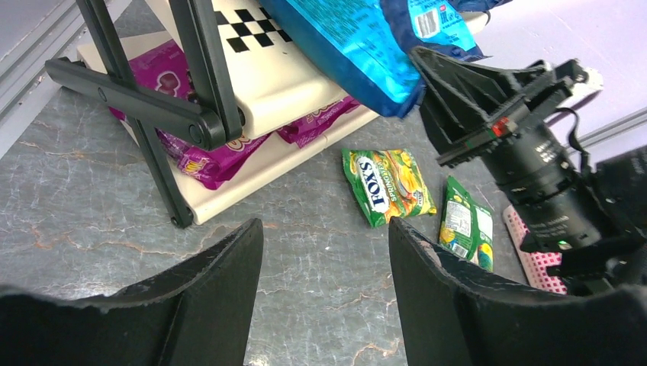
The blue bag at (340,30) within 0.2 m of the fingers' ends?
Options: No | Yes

Yes

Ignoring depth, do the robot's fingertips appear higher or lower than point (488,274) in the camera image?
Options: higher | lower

higher

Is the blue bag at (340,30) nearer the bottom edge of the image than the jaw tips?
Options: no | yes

no

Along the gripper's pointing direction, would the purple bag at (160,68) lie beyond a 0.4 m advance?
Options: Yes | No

No

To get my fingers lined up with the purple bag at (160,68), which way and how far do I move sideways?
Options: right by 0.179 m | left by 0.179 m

left by 0.179 m

